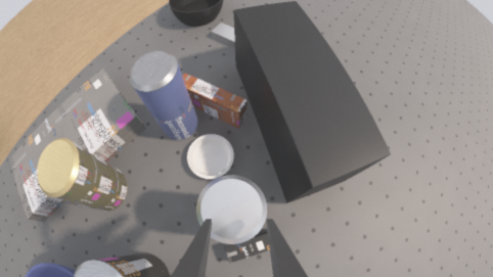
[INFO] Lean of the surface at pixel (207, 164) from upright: 90 deg
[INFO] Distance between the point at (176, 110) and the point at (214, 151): 89 mm
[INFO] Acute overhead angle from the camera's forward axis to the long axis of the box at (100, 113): 44 deg
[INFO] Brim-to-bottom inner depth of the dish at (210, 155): 13 mm
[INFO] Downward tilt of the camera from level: 68 deg
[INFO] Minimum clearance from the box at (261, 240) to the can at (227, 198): 5 mm
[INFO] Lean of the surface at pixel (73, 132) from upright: 90 deg
